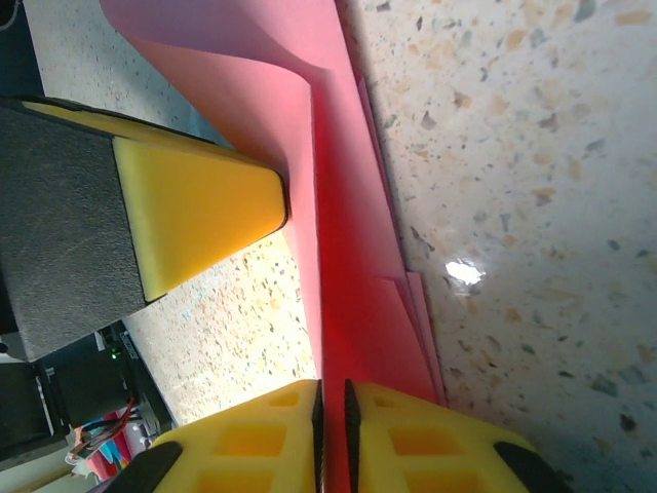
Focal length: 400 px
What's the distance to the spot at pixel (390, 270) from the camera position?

~0.084 metres

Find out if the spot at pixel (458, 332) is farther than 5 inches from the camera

No

